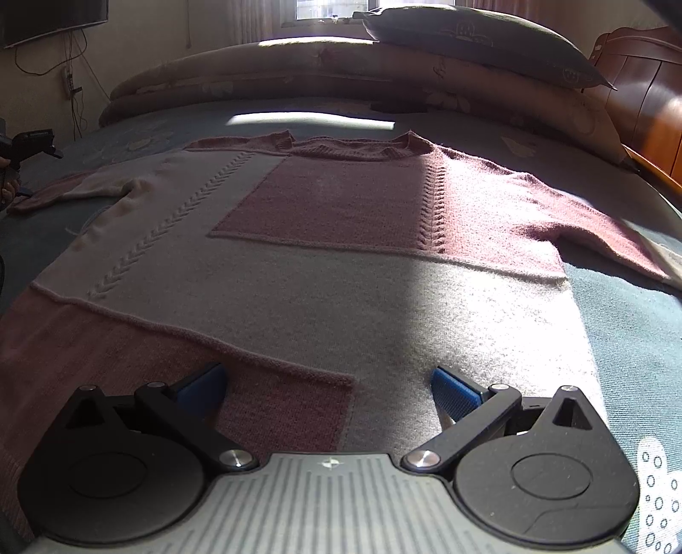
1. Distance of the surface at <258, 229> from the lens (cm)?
24.4 cm
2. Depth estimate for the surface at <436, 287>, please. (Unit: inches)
7.5 in
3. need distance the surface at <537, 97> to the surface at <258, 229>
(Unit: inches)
32.9 in
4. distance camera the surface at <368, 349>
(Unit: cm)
15.8 cm
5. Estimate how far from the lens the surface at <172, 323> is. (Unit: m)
0.169 m
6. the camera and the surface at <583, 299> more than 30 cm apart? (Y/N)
N
